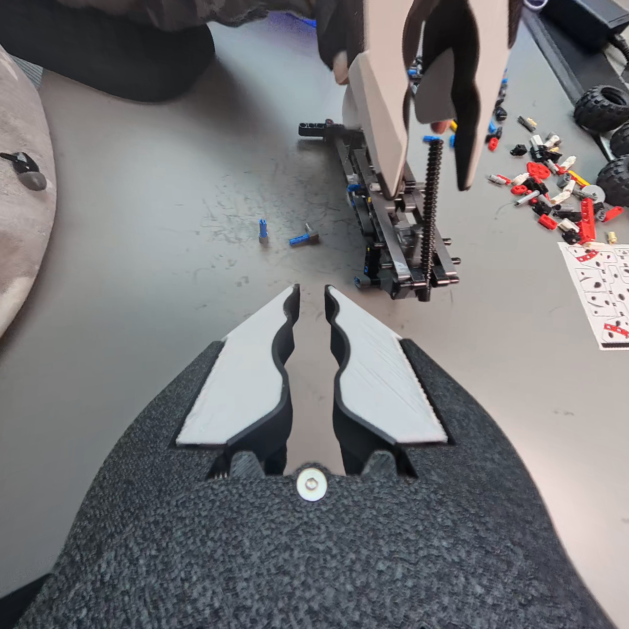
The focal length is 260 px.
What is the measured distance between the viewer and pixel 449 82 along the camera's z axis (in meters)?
0.151

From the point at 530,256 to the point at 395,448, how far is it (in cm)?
27.4

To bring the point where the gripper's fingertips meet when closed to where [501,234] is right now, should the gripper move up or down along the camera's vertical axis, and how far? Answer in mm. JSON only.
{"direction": "up", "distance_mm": 62}

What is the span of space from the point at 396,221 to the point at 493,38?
9.8 cm

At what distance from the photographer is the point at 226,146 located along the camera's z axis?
0.775 feet

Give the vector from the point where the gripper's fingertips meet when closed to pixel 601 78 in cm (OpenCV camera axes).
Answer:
(39.7, -31.1, 21.2)

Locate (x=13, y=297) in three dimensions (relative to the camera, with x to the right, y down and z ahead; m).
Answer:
(-0.185, -0.010, 0.162)

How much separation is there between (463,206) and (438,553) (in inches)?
11.16

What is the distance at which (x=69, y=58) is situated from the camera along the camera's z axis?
0.223m

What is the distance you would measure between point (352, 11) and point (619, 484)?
336mm

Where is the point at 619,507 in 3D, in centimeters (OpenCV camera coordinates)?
(21.6, 13.7, 18.7)

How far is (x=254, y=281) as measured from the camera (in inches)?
7.91

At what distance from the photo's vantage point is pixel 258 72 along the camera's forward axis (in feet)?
0.889

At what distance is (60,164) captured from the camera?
0.679ft

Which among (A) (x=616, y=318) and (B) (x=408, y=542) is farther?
(A) (x=616, y=318)

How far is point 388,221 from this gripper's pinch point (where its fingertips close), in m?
0.072

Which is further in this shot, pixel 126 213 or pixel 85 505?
pixel 126 213

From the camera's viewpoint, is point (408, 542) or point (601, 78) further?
point (601, 78)

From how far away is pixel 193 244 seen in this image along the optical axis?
0.666 ft

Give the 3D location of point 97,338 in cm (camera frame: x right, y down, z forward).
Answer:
(-14.2, 1.6, 17.3)

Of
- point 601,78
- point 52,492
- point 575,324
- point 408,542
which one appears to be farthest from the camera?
point 601,78

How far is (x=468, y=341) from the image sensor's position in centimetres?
21.1

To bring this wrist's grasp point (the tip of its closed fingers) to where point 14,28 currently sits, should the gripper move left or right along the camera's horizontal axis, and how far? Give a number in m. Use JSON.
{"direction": "left", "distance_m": 0.250}

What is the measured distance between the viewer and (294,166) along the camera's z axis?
0.241 m

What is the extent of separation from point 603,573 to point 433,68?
1.106ft

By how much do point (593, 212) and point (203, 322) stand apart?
391 millimetres

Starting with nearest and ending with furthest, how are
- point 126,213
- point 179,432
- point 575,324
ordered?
point 179,432 < point 126,213 < point 575,324
